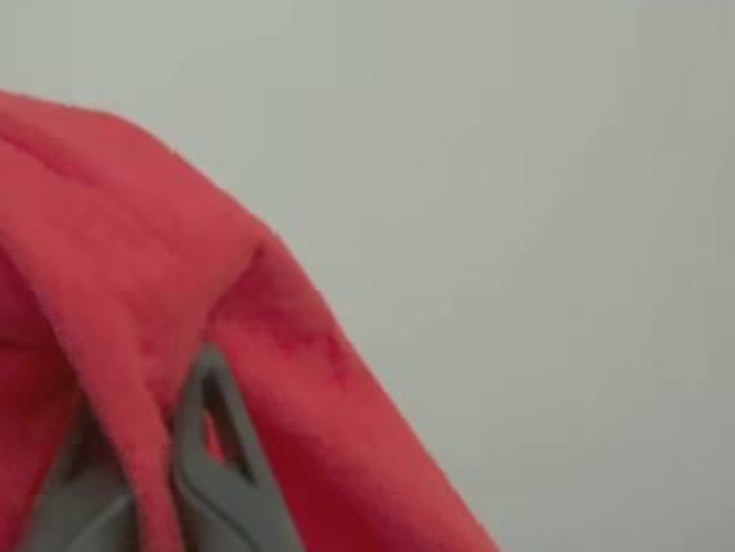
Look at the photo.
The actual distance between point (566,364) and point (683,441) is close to 12.4 cm.
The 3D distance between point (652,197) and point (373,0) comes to 23.1 cm.
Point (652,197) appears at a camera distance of 56.5 cm.
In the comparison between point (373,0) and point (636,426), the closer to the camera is point (373,0).
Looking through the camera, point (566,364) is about 57.2 cm away.
